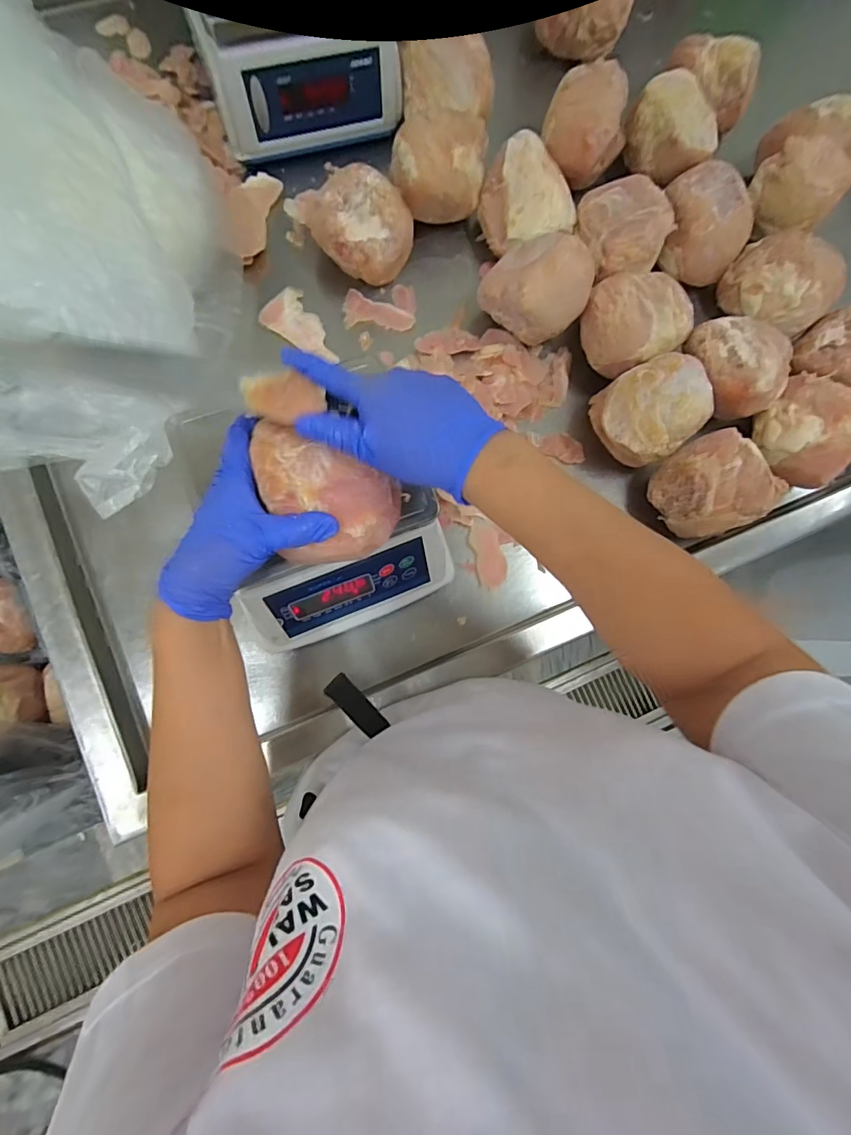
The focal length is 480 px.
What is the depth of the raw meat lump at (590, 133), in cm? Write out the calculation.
Opposite edges: (591, 62), (579, 190)
True span ≈ 16.9 cm
Span in pixels = √((591 − 579)² + (190 − 62)²) = 129 px
Depth = focal length × true span / span in pixels = 480 × 16.9 / 129 = 62.9 cm
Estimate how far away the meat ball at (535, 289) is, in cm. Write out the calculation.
Opposite edges: (499, 325), (583, 241)
True span ≈ 14.6 cm
Span in pixels = √((583 − 499)² + (325 − 241)²) = 119 px
Depth = focal length × true span / span in pixels = 480 × 14.6 / 119 = 58.9 cm
